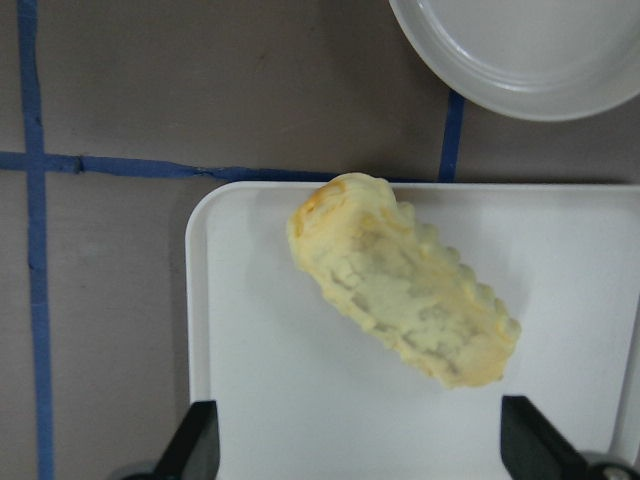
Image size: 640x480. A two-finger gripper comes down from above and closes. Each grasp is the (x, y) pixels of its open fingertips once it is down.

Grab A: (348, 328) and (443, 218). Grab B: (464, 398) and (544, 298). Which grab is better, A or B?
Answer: A

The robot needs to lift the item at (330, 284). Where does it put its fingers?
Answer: [[352, 339], [455, 227]]

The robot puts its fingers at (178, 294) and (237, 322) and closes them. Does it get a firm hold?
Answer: No

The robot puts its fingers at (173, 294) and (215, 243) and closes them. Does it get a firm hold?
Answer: No

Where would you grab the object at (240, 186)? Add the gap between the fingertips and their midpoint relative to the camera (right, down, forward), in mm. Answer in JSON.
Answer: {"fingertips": [[164, 242], [223, 275]], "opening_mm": 39, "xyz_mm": [-78, 13, 275]}

